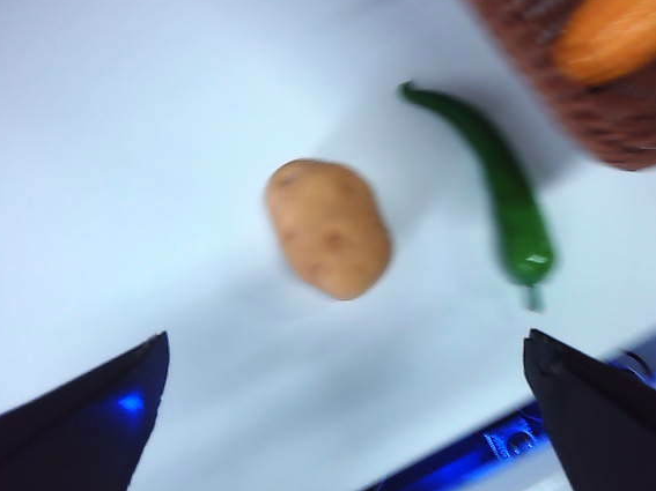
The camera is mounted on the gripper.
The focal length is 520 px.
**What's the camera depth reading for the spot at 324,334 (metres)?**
Looks like 0.331 m.

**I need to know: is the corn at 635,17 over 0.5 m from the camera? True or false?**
false

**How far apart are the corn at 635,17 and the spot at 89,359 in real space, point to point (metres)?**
About 0.365 m, straight-line.

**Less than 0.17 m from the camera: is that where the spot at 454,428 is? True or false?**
false

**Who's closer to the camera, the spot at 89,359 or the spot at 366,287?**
It's the spot at 366,287.

